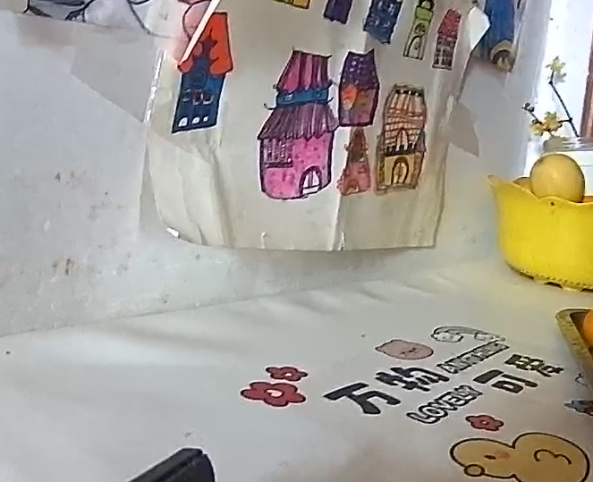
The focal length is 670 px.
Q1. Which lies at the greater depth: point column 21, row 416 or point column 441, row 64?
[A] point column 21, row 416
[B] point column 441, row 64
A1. [B] point column 441, row 64

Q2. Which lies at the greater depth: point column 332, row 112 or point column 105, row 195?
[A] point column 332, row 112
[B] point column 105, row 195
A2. [A] point column 332, row 112

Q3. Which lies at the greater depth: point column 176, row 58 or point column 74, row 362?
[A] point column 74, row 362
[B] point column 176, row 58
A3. [B] point column 176, row 58

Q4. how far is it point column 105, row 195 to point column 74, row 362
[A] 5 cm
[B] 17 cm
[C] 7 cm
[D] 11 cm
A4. [D] 11 cm

